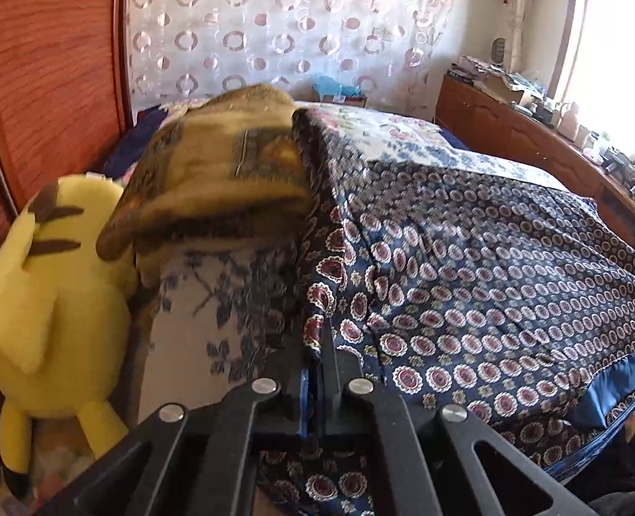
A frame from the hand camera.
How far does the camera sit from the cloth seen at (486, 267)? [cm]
23.4 cm
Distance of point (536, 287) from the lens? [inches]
8.7 in
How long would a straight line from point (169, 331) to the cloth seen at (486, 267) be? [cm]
25.4 cm
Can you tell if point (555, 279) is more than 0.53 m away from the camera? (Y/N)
N
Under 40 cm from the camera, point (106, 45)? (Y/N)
N
